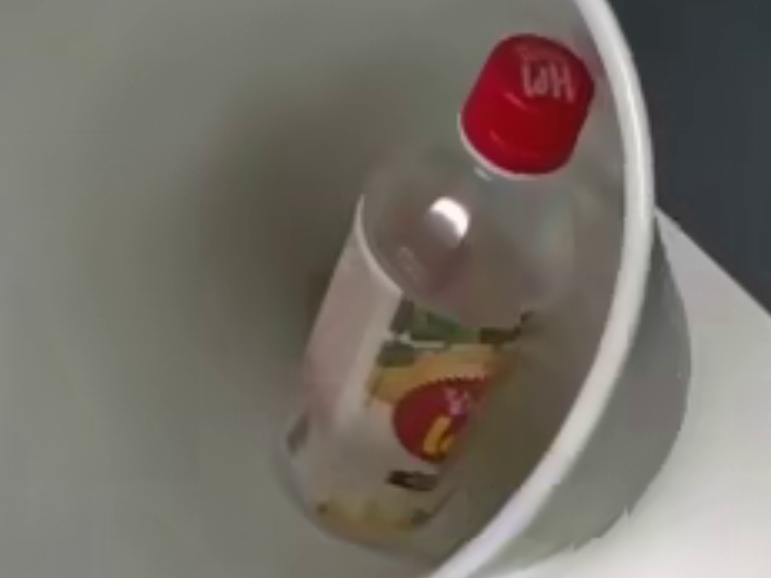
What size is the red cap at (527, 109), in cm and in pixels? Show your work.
Physical size: about 3.5 cm
Opposite edges: (500, 164), (560, 44)
Size in the image = sqrt((560 - 500)^2 + (164 - 44)^2) = 134 px
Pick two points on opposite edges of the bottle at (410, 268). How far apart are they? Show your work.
Physical size: about 5.7 cm
Opposite edges: (350, 235), (523, 330)
Size in the image = sqrt((523 - 350)^2 + (330 - 235)^2) = 197 px
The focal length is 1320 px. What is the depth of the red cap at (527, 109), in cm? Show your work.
Depth = focal length * physical size / size in the image = 1320 * 3.5 / 134 = 34.5 cm
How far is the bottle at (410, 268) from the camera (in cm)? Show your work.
Depth = focal length * physical size / size in the image = 1320 * 5.7 / 197 = 38.2 cm
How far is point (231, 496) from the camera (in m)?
0.44
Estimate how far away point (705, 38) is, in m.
1.33
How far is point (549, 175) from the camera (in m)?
0.36
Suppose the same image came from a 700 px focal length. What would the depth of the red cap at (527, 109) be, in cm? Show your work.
Depth = focal length * physical size / size in the image = 700 * 3.5 / 134 = 18.3 cm
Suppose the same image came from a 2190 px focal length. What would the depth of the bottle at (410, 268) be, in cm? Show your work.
Depth = focal length * physical size / size in the image = 2190 * 5.7 / 197 = 63.4 cm
